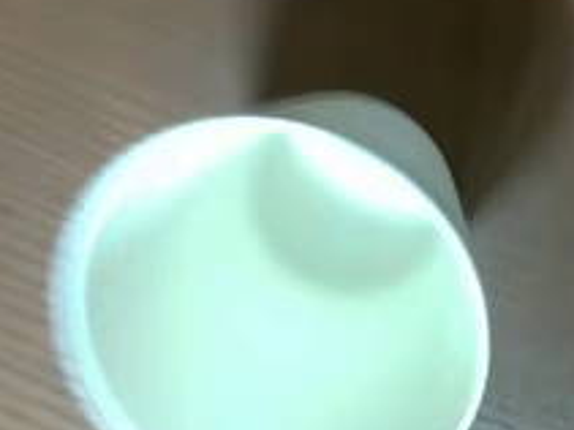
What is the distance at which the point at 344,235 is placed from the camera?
0.231 m

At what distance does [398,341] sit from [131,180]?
0.261ft

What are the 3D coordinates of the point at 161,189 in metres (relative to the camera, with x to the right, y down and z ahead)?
(-0.024, -0.005, 0.179)

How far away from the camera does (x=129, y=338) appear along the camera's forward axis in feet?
0.566

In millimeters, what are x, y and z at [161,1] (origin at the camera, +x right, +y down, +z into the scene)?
(-31, -54, 231)

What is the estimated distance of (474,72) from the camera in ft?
0.714

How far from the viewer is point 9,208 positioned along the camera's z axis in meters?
0.258

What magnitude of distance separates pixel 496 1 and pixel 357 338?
89 mm

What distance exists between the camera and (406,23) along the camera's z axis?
21.8cm

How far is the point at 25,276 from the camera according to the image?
0.264 metres

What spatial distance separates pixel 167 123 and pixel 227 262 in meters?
0.047

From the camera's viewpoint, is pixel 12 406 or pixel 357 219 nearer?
pixel 357 219

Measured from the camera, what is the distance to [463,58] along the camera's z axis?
8.56 inches

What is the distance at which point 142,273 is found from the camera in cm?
18.0

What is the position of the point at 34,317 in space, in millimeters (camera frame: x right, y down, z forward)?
(-72, 30, 267)

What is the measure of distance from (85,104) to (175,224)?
67 mm

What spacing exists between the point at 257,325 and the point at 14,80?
0.317 ft

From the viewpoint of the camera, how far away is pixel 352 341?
0.214 metres

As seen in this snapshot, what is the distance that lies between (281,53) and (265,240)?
0.048m
